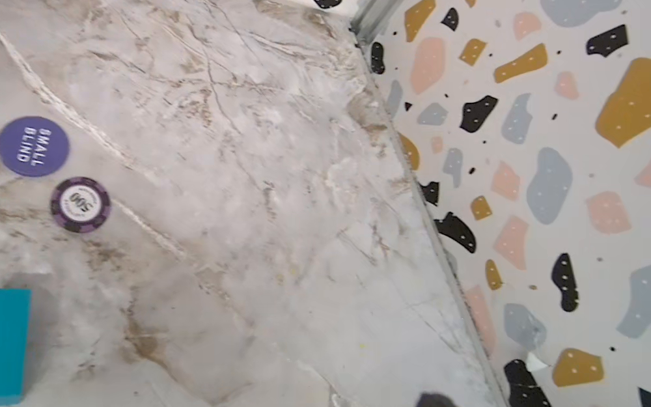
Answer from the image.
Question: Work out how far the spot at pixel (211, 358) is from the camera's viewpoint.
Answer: 0.278m

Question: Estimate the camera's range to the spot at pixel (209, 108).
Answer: 0.381m

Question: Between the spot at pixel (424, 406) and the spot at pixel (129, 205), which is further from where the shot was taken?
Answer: The spot at pixel (129, 205)

